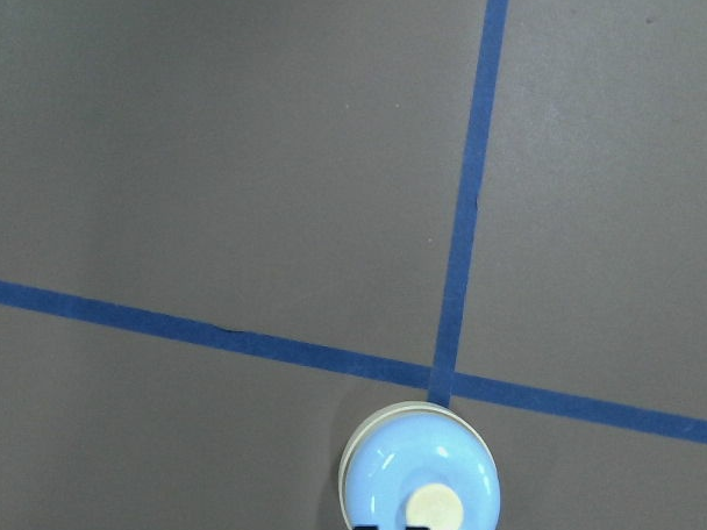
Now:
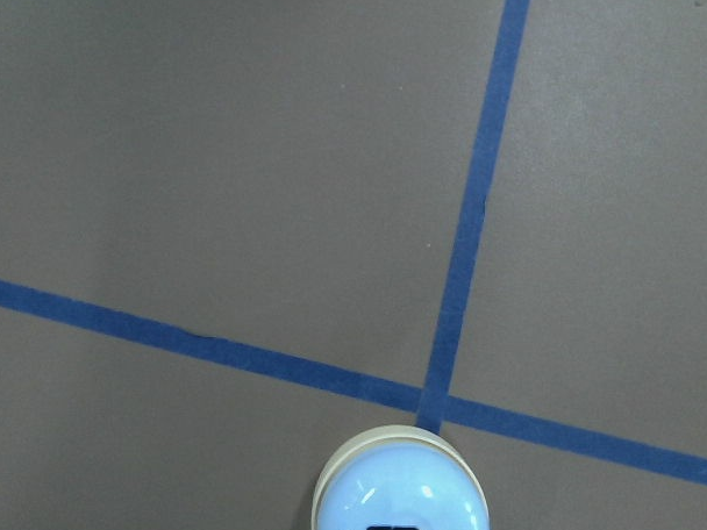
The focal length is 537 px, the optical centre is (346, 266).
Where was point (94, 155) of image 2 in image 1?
[130, 175]
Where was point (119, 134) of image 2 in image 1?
[151, 156]
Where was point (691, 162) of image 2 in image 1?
[654, 156]
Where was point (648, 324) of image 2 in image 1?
[627, 300]
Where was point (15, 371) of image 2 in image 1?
[65, 371]
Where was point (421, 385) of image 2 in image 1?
[430, 364]
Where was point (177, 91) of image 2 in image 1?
[201, 117]
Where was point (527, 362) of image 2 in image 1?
[523, 338]
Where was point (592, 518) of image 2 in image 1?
[591, 476]
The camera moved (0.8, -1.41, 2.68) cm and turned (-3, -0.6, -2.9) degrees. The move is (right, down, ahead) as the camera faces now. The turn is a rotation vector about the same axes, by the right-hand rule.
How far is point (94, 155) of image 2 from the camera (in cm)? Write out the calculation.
Match in image 1: (130, 175)
Lens distortion: small
Without the rotation = (130, 175) rotated by (3, 0.6, 2.9) degrees = (140, 135)
Disparity in x = 140 − 94 = 46 px
Pixels from centre = 140 − 346 = -206 px
Depth = (focal length × move right − pixels from centre × move ahead) / disparity = (537 × 0.8 − (-206) × 2.68) / 46 = (429.6 − (-552.08)) / 46 = 981.68 / 46 = 21.3 cm
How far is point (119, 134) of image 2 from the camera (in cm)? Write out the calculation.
Match in image 1: (151, 156)
Lens distortion: small
Without the rotation = (151, 156) rotated by (3, 0.6, 2.9) degrees = (161, 117)
Disparity in x = 161 − 119 = 42 px
Pixels from centre = 161 − 346 = -185 px
Depth = (focal length × move right − pixels from centre × move ahead) / disparity = (537 × 0.8 − (-185) × 2.68) / 42 = (429.6 − (-495.8)) / 42 = 925.4 / 42 = 22.0 cm
